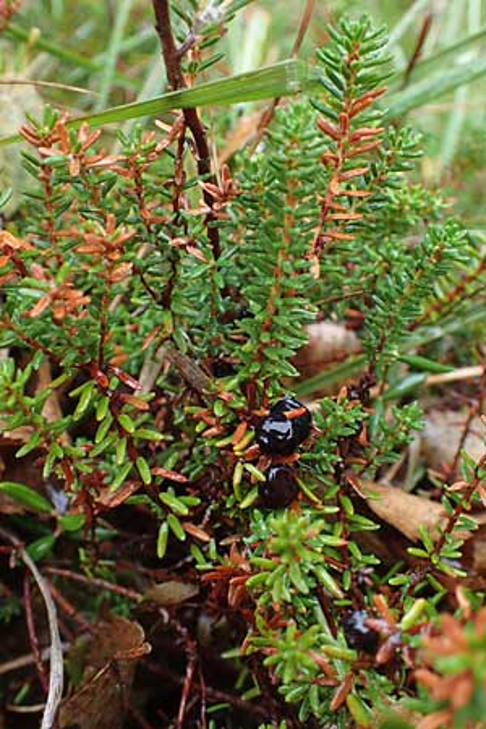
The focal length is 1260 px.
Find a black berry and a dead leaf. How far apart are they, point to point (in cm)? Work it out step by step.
Black berry: at (284, 428), depth ≈ 16.1 cm
Dead leaf: at (404, 509), depth ≈ 19.1 cm
Offset in the image plane ≈ 2.4 cm
Depth offset = 19.1 - 16.1 = 3.0 cm
Total distance = sqrt(offset in the image plane^2 + depth offset^2) = sqrt(2.4^2 + 3.0^2) = 3.8 cm
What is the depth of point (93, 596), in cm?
20.1
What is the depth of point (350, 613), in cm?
17.0
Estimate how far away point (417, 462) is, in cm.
21.0
